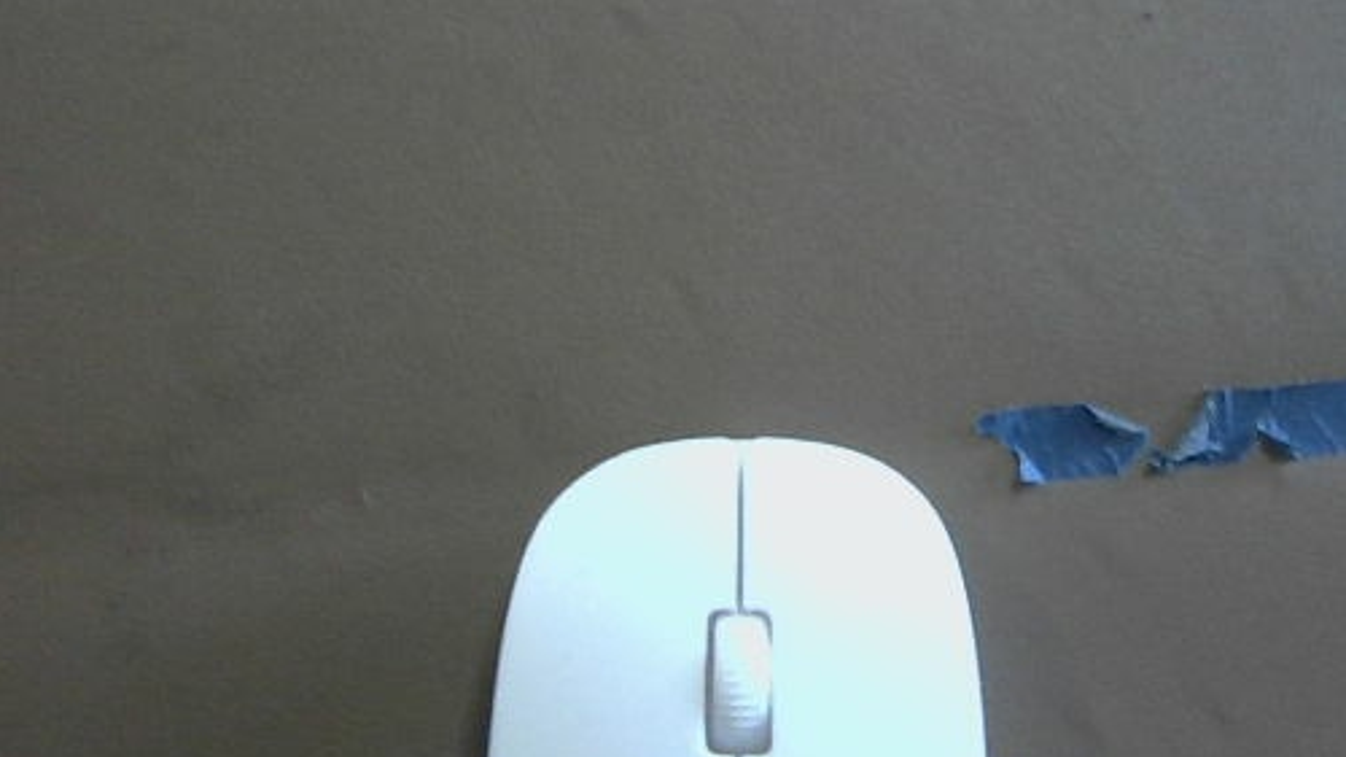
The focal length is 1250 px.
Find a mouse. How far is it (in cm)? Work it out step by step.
Pixel: (738, 685)
Opposite edges: (499, 657), (975, 657)
Size in pixels = 975 − 499 = 476 px
Actual size ≈ 5.5 cm
Depth = focal length × actual size ÷ size in pixels = 1250 × 5.5 ÷ 476 = 14.4 cm
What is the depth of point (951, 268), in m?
0.169
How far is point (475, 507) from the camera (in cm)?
16.4
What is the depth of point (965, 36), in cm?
17.3
